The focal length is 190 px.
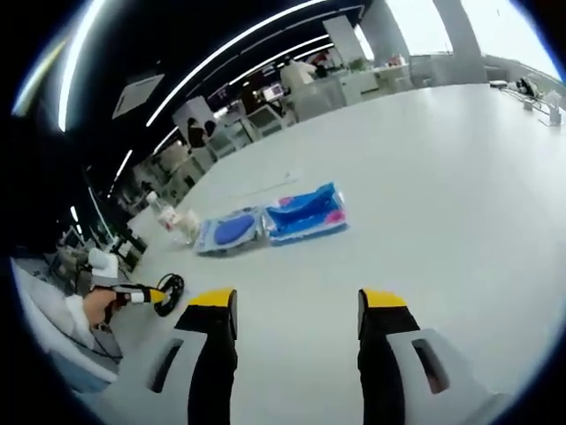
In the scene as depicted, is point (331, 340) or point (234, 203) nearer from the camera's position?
point (331, 340)

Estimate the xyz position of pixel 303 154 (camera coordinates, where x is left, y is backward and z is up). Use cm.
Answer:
(-3.2, -55.1, 15.9)

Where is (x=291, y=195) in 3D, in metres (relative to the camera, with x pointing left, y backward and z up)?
(0.004, -0.403, 0.026)

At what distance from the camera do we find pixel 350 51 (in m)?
3.726

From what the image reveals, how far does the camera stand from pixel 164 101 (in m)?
3.440

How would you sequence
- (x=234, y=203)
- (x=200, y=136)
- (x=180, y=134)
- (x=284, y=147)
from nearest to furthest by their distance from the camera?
(x=234, y=203) → (x=284, y=147) → (x=200, y=136) → (x=180, y=134)

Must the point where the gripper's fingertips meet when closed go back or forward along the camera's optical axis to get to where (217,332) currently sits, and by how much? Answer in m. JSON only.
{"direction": "back", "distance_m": 0.068}

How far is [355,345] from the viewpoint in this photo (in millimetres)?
139

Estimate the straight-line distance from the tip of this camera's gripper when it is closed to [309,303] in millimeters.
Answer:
95

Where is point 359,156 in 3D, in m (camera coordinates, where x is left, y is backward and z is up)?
(-0.152, -0.400, 0.116)

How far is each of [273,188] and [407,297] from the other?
385mm

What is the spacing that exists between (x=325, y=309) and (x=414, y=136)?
0.418 metres

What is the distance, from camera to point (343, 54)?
3.829m

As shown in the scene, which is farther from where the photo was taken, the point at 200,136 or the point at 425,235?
the point at 200,136

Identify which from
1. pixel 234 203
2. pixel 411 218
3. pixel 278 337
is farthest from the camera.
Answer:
pixel 234 203

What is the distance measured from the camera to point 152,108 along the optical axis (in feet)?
10.841

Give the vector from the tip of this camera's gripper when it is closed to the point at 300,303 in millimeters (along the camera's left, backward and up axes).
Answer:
(3, -79, -61)

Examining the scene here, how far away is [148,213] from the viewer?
1.720m

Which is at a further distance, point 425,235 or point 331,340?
point 425,235

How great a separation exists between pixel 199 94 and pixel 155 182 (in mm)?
3159

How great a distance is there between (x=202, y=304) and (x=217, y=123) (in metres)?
3.308

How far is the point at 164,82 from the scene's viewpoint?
2.736 m

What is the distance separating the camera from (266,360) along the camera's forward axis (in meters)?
0.159

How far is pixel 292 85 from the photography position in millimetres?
2262

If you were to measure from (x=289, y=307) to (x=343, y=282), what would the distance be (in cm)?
7.3

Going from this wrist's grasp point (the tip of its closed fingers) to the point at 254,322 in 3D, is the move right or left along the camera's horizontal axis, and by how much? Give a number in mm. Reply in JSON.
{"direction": "left", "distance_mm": 62}

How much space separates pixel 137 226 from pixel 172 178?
10.672 ft
